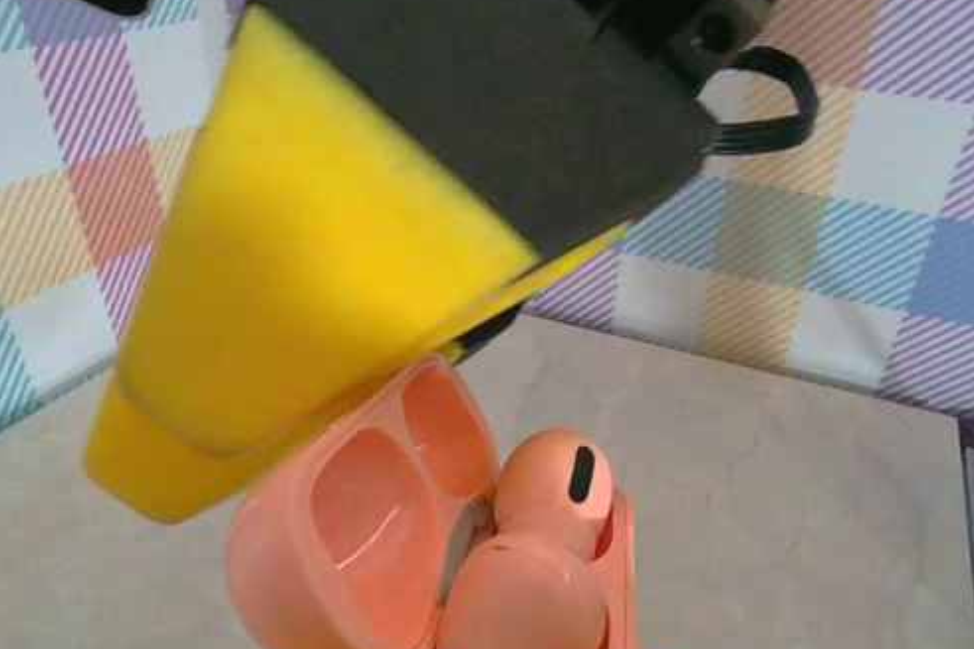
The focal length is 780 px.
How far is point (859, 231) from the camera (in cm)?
66.9
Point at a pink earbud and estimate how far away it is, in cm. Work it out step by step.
Location: (524, 614)
Edge pixels: (470, 554), (605, 612)
Size in the image = sqrt((605 - 470)^2 + (612 - 554)^2) = 147 px
Actual size: about 1.3 cm
Distance = focal length * actual size / size in the image = 780 * 1.3 / 147 = 6.9 cm
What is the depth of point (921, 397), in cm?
71.6
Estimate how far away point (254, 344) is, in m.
0.074
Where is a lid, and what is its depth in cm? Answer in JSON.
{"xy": [300, 584], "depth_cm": 6.0}
